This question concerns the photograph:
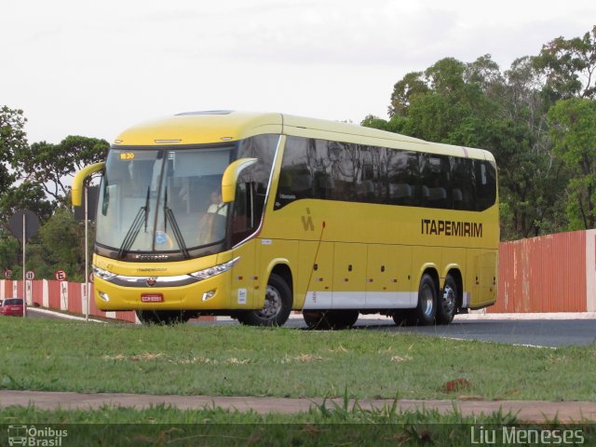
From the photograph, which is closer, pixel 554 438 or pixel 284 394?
pixel 554 438

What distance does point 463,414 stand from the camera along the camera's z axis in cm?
810

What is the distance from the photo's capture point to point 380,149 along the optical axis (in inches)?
1042

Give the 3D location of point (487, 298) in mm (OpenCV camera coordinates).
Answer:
(4293, 1698, 30641)

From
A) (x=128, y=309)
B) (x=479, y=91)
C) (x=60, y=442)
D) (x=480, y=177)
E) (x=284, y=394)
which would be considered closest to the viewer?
(x=60, y=442)

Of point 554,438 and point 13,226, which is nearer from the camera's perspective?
point 554,438

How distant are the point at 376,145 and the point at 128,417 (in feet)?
62.1

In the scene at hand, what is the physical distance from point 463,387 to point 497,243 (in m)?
20.5

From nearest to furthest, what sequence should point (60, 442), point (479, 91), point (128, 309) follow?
1. point (60, 442)
2. point (128, 309)
3. point (479, 91)

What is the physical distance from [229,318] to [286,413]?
3941 cm

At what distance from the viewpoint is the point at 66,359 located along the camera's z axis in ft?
44.8

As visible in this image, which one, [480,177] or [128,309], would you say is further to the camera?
[480,177]

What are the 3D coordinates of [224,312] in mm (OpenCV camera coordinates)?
(-1232, 1499, 22797)

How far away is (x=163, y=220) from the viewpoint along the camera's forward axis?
2230 centimetres

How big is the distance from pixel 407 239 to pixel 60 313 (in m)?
50.8

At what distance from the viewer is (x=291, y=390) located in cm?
1037

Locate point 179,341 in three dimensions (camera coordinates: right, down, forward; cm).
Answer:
(-149, 148, 1700)

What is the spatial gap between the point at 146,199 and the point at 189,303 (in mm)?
1899

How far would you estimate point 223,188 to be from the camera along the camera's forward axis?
851 inches

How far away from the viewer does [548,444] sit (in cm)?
680

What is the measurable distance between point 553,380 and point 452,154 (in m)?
17.5

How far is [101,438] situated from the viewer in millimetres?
6965

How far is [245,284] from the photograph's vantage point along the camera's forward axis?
2252 centimetres
